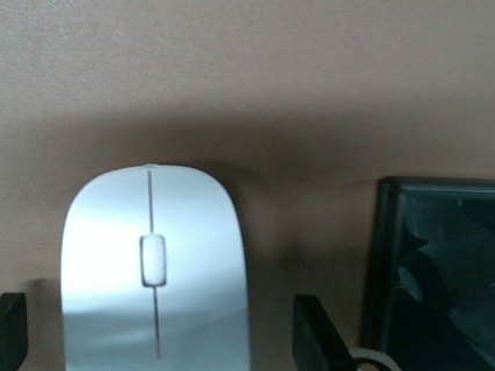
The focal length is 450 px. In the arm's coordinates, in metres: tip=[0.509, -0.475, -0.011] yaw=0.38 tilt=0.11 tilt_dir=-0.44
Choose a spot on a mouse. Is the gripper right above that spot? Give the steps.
Mouse: at (153, 282)
Going straight down, the gripper lands at: (160, 305)
Offset right in the image ≈ -0.002 m
Offset up in the image ≈ 0.022 m
Image right, in the arm's axes = (cos(yaw), sin(yaw)) = (cos(0.38), sin(0.38)) = (0.929, 0.371)
Image up, in the arm's axes = (-sin(yaw), cos(yaw)) = (-0.371, 0.929)
Move = offset right × image right + offset up × image up = -0.002 × (0.929, 0.371) + 0.022 × (-0.371, 0.929) = (-0.010, 0.020) m
Goal = tip + move = (0.509, -0.475) + (-0.010, 0.020) = (0.499, -0.455) m
Length of the move = √((-0.010)² + 0.020²) = 0.022 m
Lined up (within 0.02 m)? 0.022 ≥ 0.02, so no
